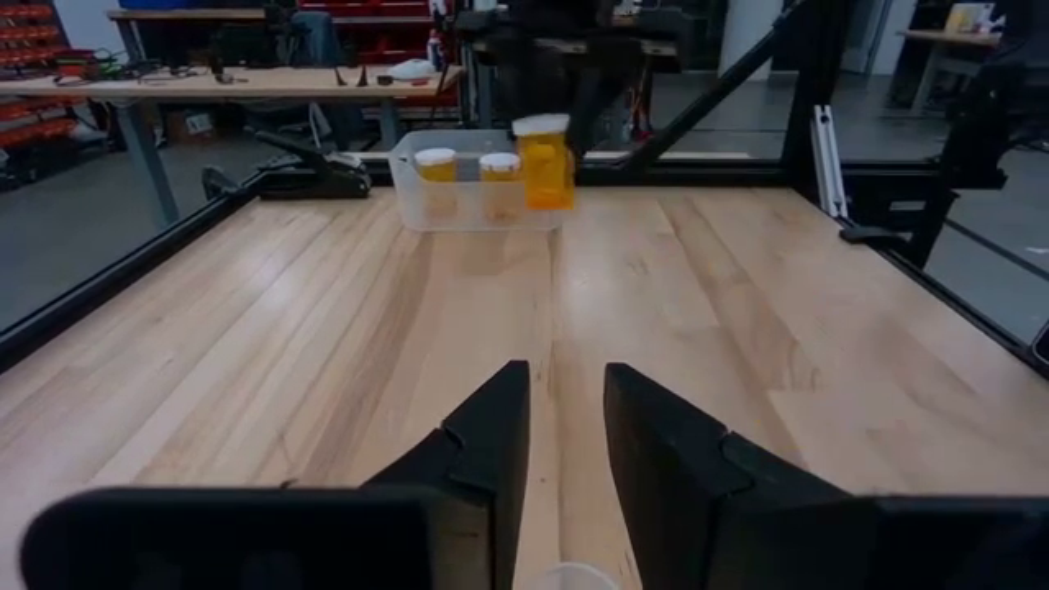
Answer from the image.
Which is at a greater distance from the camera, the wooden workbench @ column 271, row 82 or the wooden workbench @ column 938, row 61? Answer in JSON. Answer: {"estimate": "wooden workbench @ column 938, row 61"}
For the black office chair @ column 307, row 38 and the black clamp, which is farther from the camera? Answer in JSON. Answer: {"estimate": "black office chair"}
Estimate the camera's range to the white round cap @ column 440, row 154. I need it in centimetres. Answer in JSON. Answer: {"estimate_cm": 56.5}
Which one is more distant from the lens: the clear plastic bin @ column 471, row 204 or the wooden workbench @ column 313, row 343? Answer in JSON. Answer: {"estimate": "clear plastic bin"}
